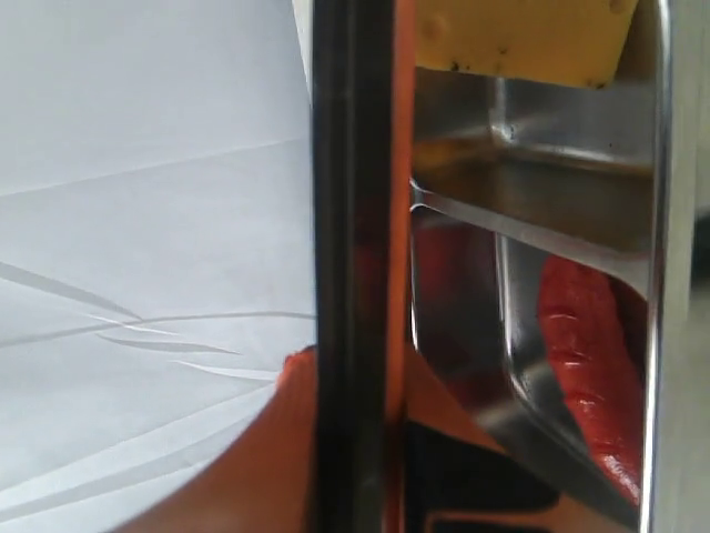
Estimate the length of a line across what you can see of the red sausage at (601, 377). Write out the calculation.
Real size ≈ 2.5 cm
Edge pixels: (562, 390), (634, 368)
Size in the image = √((634 − 562)² + (390 − 368)²) = 75 px
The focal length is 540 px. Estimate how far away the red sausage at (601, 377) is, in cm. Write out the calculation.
Depth = focal length × real size ÷ size in the image = 540 × 2.5 ÷ 75 = 18.0 cm
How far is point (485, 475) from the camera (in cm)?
7.0
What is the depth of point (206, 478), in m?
0.071
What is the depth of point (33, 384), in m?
0.507
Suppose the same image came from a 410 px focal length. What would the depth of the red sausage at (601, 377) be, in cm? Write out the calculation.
Depth = focal length × real size ÷ size in the image = 410 × 2.5 ÷ 75 = 13.7 cm
